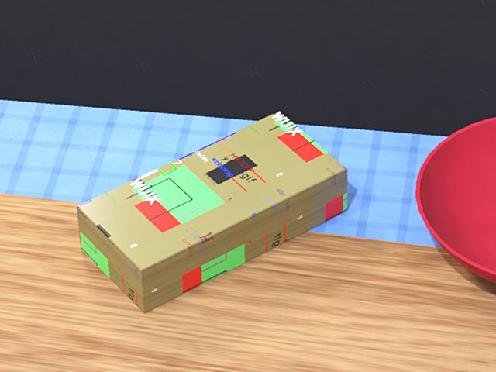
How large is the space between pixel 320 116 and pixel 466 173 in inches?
12.78

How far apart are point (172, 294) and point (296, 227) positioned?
111 mm

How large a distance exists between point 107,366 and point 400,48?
486 millimetres

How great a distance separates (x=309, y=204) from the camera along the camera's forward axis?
5.007 feet

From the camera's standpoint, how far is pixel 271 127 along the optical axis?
61.72 inches

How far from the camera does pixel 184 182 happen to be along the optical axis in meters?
1.522

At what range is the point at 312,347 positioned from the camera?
145.2 centimetres

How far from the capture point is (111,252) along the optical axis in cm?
148.5

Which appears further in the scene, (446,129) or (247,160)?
(446,129)

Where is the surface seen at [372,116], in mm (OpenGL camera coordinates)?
(111, 62, -1849)

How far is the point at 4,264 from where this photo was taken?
1523 mm

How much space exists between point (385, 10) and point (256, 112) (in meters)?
0.168

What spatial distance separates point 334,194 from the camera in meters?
1.538

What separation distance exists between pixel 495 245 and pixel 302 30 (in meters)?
0.356

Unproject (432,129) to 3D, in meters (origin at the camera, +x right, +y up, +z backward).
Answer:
(0.164, 0.051, -1.848)

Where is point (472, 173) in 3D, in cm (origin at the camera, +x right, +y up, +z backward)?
(16.8, 1.0, -155.6)

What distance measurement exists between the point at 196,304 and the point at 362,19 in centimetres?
39.6

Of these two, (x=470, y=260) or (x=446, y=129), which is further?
(x=446, y=129)

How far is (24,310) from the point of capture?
4.875ft

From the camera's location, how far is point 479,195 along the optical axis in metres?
1.553

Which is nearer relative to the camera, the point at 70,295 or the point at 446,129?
the point at 70,295
